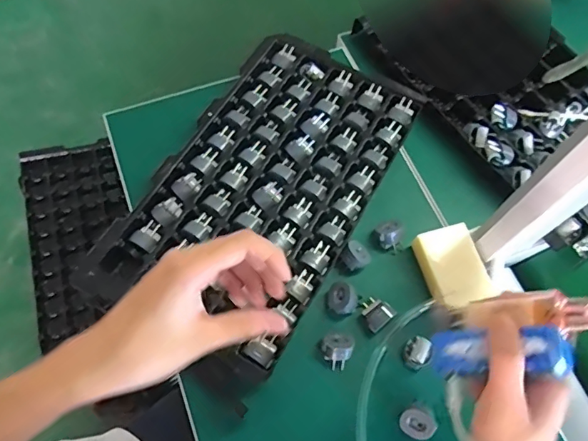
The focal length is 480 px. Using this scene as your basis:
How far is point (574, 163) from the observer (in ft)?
1.062

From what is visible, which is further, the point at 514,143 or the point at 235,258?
the point at 514,143

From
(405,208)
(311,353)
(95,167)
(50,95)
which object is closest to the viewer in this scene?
(311,353)

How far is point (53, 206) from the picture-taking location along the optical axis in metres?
0.786

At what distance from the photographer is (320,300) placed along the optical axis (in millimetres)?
456

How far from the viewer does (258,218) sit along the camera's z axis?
1.547 ft

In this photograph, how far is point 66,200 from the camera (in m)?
0.802

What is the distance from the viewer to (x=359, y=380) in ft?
1.392

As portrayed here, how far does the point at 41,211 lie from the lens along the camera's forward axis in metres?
0.779

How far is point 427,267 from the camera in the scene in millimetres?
451

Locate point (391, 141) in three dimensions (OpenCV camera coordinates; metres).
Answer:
(0.105, -0.085, 0.511)

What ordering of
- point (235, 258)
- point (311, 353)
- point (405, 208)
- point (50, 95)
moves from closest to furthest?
1. point (235, 258)
2. point (311, 353)
3. point (405, 208)
4. point (50, 95)

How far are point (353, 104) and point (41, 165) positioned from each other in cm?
56.8

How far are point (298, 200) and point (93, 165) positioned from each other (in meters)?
0.486

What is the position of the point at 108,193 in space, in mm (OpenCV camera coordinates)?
(-316, -47, 810)

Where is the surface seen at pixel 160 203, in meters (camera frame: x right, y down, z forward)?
(-0.131, -0.017, 0.470)

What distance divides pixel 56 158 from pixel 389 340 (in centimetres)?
65.4

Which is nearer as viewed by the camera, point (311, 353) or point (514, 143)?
point (311, 353)

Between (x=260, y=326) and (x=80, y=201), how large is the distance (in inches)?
23.92

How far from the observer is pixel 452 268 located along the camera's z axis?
448mm

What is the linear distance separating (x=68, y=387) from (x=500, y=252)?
0.377 m

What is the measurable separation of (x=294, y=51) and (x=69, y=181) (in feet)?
1.593

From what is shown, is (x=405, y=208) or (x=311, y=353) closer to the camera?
(x=311, y=353)
